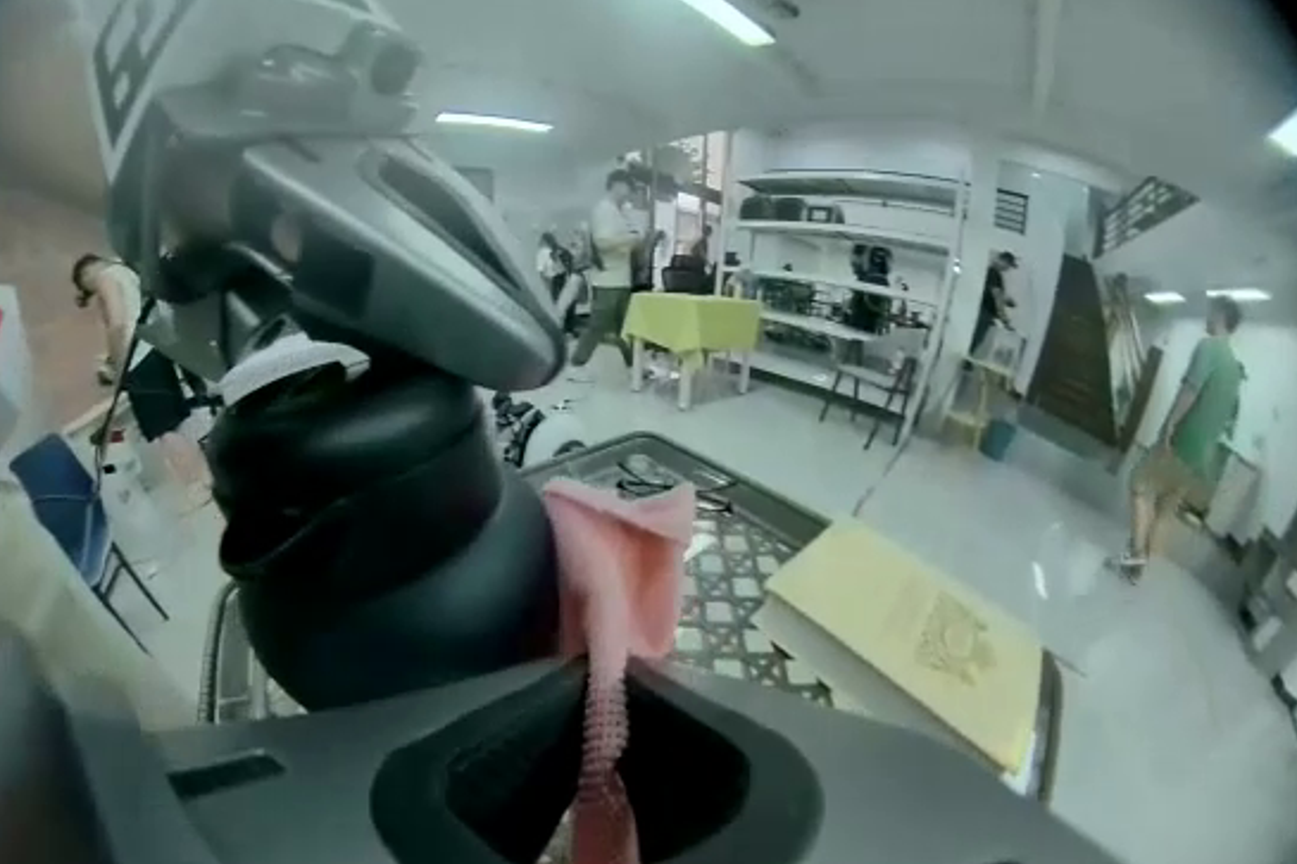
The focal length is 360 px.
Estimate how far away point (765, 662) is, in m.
0.26
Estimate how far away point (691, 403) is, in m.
2.58
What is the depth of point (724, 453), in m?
1.91
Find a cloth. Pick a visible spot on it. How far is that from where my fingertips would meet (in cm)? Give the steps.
Where the fingertips would meet: pixel (582, 652), depth ≈ 10.7 cm
Cloth: pixel (688, 327), depth ≈ 209.9 cm
Ahead = object depth − fingertip depth = 209.9 − 10.7 = 199.2 cm
Right of the fingertips ≈ 52.9 cm
Down from the fingertips ≈ -101.6 cm
Straight-line distance = √(ahead² + right² + down²) = √(199.2² + 52.9² + (-101.6)²) = 229.8 cm
